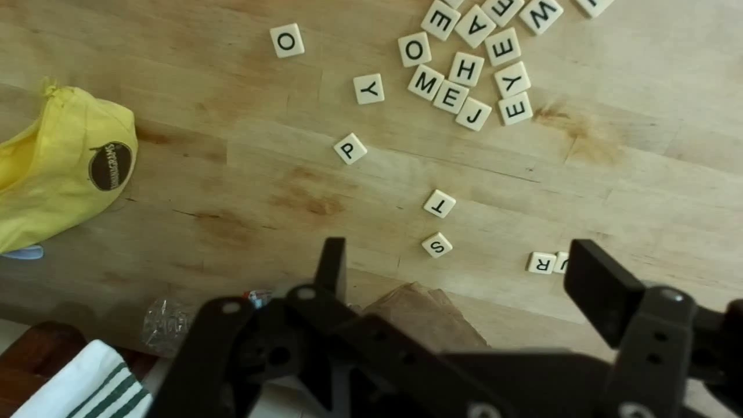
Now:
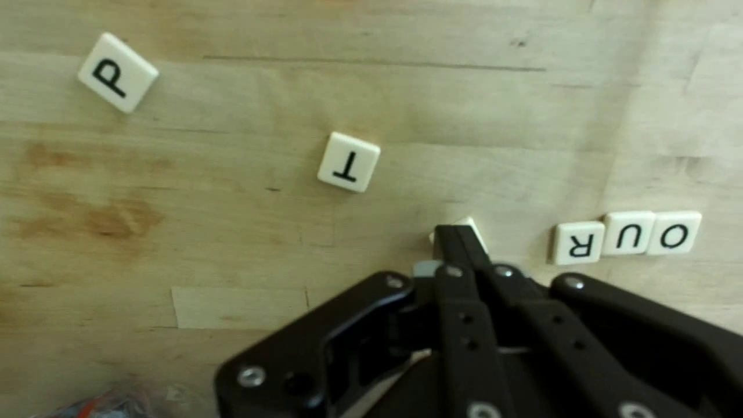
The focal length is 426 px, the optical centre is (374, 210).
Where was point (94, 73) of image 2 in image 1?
[341, 147]
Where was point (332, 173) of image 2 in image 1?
[431, 207]
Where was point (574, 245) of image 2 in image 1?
[539, 263]
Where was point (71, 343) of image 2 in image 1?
[272, 259]
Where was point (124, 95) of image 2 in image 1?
[350, 157]
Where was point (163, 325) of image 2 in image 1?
hidden
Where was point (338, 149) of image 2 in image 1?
[436, 197]
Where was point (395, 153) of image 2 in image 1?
[462, 204]
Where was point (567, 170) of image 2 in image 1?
[542, 227]
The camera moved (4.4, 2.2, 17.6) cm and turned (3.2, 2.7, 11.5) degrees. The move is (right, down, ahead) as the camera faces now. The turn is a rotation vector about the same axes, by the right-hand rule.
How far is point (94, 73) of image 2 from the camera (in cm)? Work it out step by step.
Same point in image 1: (341, 147)
Lens distortion: small
Corrected for the turn = (341, 147) rotated by (-3.2, -2.7, -11.5) degrees = (312, 181)
Parallax in x = 312 - 94 = 218 px
Pixels from centre = 312 - 374 = -62 px
Depth = (focal length * move right - pixels from centre * move ahead) / parallax = (426 * 4.4 - (-62) * 17.6) / 218 = (1874.4 - (-1091.2)) / 218 = 2965.6 / 218 = 13.6 cm
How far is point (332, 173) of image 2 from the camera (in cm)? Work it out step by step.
Same point in image 1: (431, 207)
Lens distortion: small
Corrected for the turn = (431, 207) rotated by (-3.2, -2.7, -11.5) degrees = (411, 221)
Parallax in x = 411 - 332 = 79 px
Pixels from centre = 411 - 374 = 37 px
Depth = (focal length * move right - pixels from centre * move ahead) / parallax = (426 * 4.4 - 37 * 17.6) / 79 = (1874.4 - 651.2) / 79 = 1223.2 / 79 = 15.5 cm
